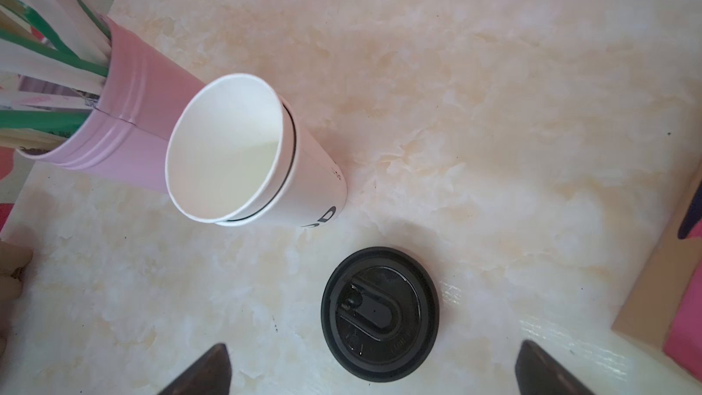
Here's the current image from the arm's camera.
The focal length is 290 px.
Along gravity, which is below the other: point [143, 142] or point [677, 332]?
It's point [677, 332].
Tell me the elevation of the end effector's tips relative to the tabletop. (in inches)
The drop is 6.2 inches.
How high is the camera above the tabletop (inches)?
The camera is at 10.1 inches.
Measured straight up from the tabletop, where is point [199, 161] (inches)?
It's 4.4 inches up.
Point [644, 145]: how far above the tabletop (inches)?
It's 0.0 inches up.
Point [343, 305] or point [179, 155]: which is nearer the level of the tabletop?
It's point [343, 305].
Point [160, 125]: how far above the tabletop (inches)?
Its height is 4.7 inches.
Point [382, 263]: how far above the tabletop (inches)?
It's 1.1 inches up.
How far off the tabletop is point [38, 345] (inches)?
Its height is 0.0 inches.
